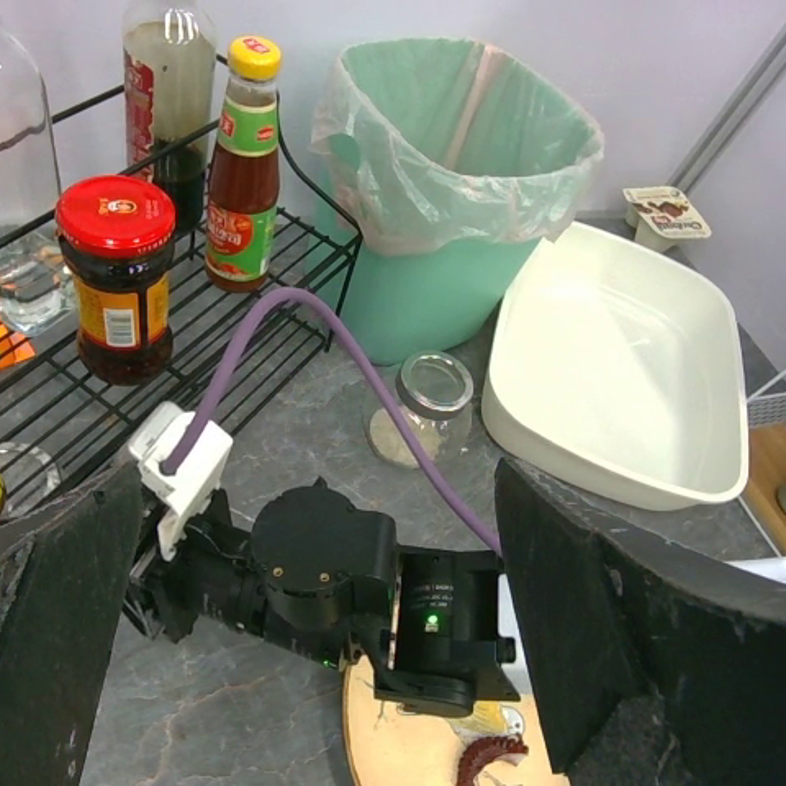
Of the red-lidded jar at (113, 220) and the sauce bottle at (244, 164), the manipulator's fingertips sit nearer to the red-lidded jar.
